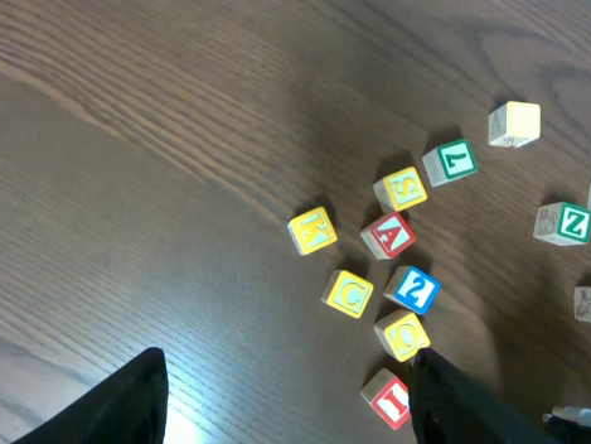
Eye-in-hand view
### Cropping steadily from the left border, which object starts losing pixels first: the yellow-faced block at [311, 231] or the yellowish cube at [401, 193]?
the yellow-faced block

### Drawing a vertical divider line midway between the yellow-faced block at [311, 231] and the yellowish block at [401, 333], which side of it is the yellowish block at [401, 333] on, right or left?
right

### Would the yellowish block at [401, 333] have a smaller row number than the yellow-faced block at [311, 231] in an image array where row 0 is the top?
no

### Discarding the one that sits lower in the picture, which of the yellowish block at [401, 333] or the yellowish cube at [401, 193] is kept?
the yellowish cube

